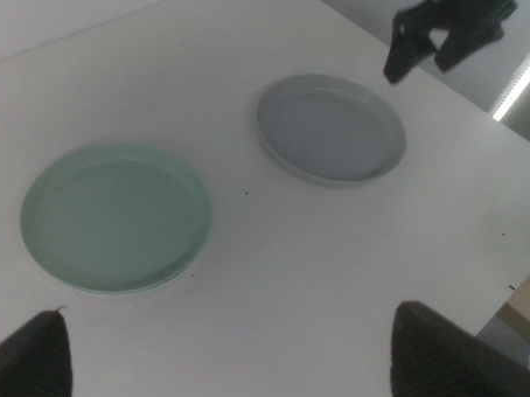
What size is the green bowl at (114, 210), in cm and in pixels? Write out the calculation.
Actual size ~ 18.5 cm
Edge pixels: (21, 218), (210, 218)
Size in the image = 210 - 21 = 189 px
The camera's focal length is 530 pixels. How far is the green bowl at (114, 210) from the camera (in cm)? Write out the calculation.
Depth = focal length * actual size / size in the image = 530 * 18.5 / 189 = 51.9 cm
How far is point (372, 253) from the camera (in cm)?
54.9
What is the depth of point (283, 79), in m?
0.678
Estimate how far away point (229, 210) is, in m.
0.566
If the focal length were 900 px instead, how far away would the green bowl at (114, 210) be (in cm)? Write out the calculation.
Depth = focal length * actual size / size in the image = 900 * 18.5 / 189 = 88.1 cm
